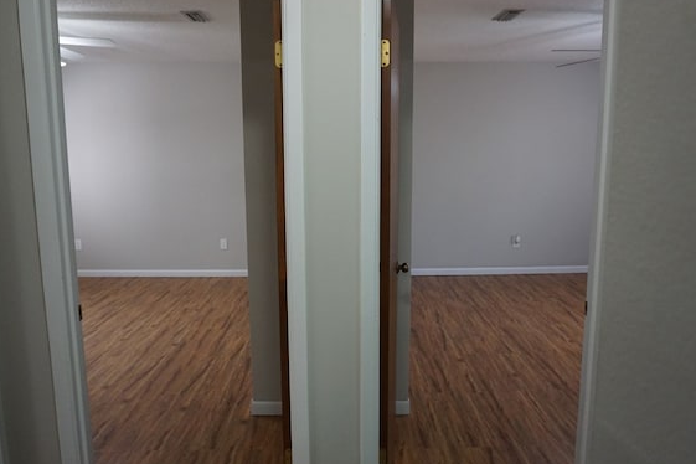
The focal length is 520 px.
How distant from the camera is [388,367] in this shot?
6.38 ft

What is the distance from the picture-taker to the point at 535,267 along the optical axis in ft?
19.7

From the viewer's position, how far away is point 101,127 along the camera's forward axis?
5684 millimetres

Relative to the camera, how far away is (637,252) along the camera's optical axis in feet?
5.94

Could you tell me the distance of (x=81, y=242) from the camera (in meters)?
5.90

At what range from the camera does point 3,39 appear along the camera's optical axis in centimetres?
166

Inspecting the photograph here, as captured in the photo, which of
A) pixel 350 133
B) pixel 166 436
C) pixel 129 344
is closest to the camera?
pixel 350 133

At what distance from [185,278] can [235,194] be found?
3.71 ft

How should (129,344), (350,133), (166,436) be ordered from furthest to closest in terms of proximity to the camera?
(129,344), (166,436), (350,133)

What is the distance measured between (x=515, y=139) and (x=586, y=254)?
1.59 meters

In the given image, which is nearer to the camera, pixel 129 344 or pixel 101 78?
pixel 129 344

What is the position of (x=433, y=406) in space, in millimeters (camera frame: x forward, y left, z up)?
(3058, -506, -1030)

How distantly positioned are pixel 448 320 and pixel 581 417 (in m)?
2.56

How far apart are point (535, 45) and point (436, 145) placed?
1518mm

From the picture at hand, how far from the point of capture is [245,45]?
268 centimetres

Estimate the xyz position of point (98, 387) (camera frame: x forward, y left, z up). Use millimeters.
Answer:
(3285, 1582, -988)

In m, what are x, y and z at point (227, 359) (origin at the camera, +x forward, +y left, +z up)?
(3.70, 0.86, -0.91)

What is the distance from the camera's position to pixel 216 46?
4.62 meters

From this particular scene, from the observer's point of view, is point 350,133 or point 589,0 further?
point 589,0

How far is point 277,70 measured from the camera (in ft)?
5.70

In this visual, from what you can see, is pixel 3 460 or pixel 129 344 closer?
pixel 3 460

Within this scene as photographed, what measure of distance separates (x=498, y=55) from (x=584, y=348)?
3992 millimetres

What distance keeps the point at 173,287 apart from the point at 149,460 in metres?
3.19
